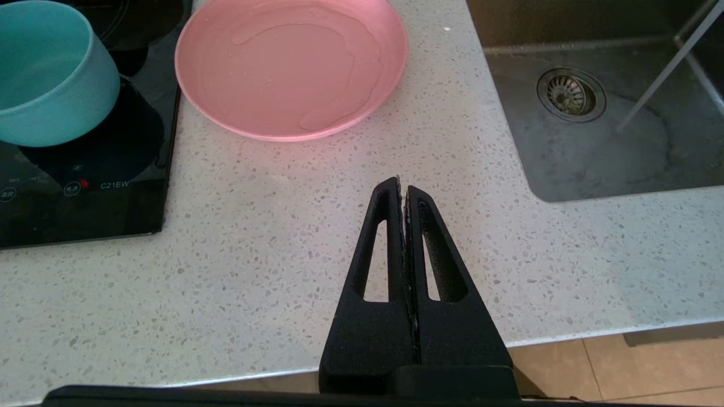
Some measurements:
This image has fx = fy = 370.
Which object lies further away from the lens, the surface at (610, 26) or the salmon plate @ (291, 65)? the surface at (610, 26)
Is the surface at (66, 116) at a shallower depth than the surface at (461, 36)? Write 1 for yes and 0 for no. 1
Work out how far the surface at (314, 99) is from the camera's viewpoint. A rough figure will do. 13 in
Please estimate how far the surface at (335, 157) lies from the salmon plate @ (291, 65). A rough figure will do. 4 in
